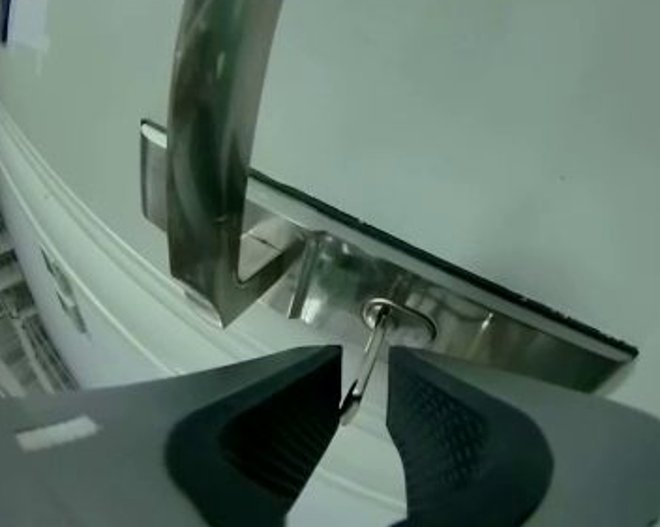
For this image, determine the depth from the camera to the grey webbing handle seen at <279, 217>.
I can't tell, because I don't see any grey webbing handle.
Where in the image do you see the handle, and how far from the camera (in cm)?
<212, 184>, 7.1 centimeters
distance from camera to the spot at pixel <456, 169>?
Approximately 9.0 centimeters.
